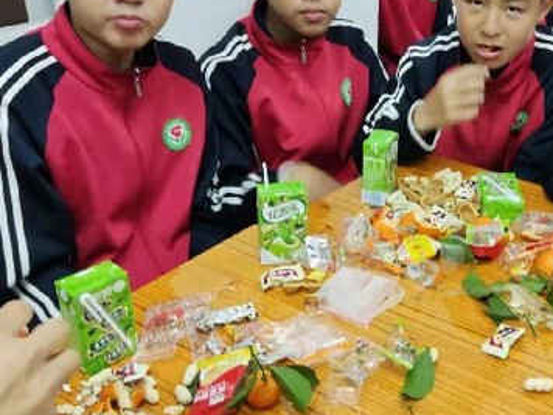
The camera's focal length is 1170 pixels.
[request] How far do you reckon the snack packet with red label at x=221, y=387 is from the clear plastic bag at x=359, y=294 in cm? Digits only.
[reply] 25
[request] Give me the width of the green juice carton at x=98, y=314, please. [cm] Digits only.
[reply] 7
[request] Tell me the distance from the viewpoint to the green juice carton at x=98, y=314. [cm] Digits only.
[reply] 121
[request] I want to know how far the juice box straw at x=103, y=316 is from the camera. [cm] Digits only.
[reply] 122
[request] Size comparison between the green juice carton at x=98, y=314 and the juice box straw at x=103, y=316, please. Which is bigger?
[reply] green juice carton
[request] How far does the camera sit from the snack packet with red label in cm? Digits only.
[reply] 117
